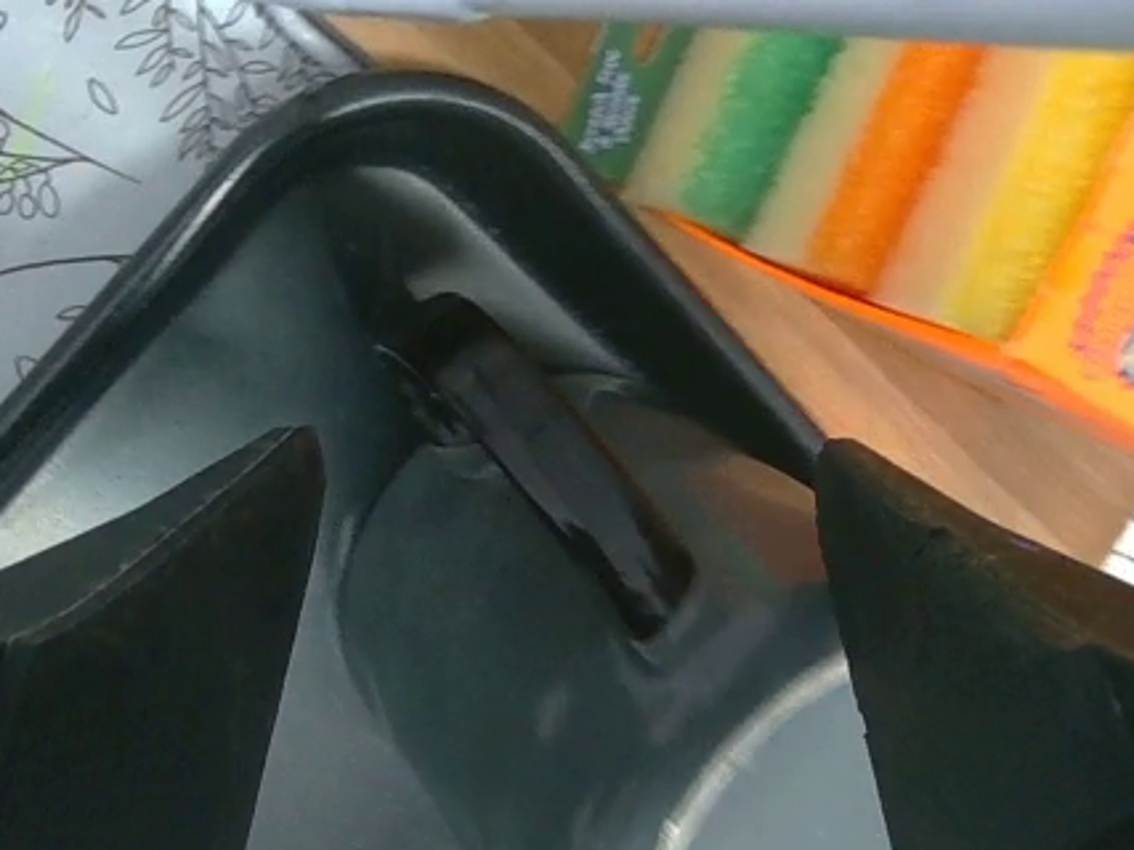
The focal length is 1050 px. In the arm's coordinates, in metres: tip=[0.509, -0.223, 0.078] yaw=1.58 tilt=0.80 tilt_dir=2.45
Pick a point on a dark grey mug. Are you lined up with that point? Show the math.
Dark grey mug: pixel (585, 606)
Where the gripper would land if lowered vertically: (564, 462)
Gap right in the picture ≈ -0.001 m
Gap up in the picture ≈ -0.020 m
Picture right, in the arm's axes = (cos(yaw), sin(yaw)) = (cos(1.58), sin(1.58)) = (-0.009, 1.000)
Picture up, in the arm's axes = (-sin(yaw), cos(yaw)) = (-1.000, -0.009)
Move = gap right * picture right + gap up * picture up = -0.001 * (-0.009, 1.000) + (-0.020) * (-1.000, -0.009) = (0.020, -0.001) m
Target = tip + move = (0.509, -0.223) + (0.020, -0.001) = (0.529, -0.224) m
Length of the move = sqrt(0.020^2 + (-0.001)^2) = 0.02002 m
Lined up (within 0.02 m)? 0.02002 >= 0.02, so no
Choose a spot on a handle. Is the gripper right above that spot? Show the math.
Handle: pixel (474, 386)
Where the gripper would land if lowered vertically: (564, 462)
Gap right in the picture ≈ -0.008 m
Gap up in the picture ≈ 0.009 m
Picture right, in the arm's axes = (cos(yaw), sin(yaw)) = (cos(1.58), sin(1.58)) = (-0.009, 1.000)
Picture up, in the arm's axes = (-sin(yaw), cos(yaw)) = (-1.000, -0.009)
Move = gap right * picture right + gap up * picture up = -0.008 * (-0.009, 1.000) + 0.009 * (-1.000, -0.009) = (-0.009, -0.008) m
Target = tip + move = (0.509, -0.223) + (-0.009, -0.008) = (0.500, -0.231) m
Length of the move = sqrt((-0.009)^2 + (-0.008)^2) = 0.012 m
Lined up (within 0.02 m)? 0.012 < 0.02, so yes
